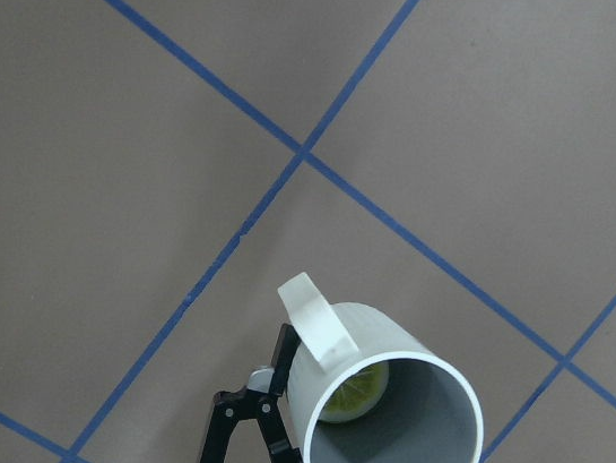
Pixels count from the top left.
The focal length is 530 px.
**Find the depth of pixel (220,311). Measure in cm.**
About 54.0 cm.

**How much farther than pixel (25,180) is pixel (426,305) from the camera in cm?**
About 8.5 cm.

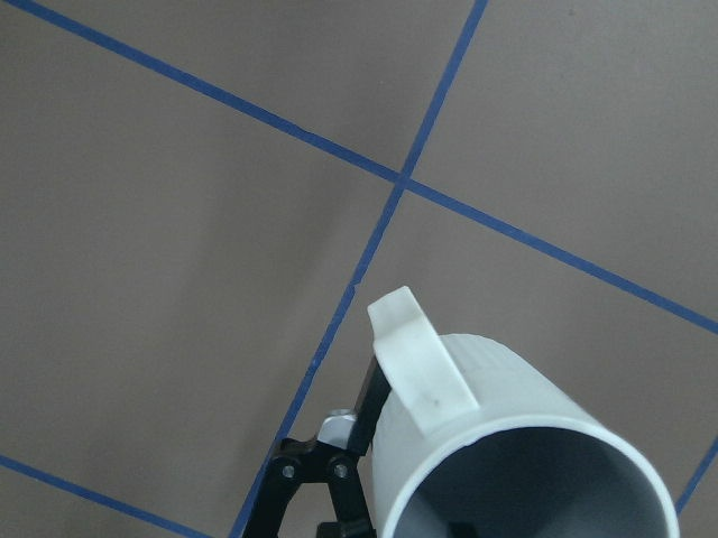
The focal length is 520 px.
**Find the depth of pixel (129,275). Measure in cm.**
About 46.7 cm.

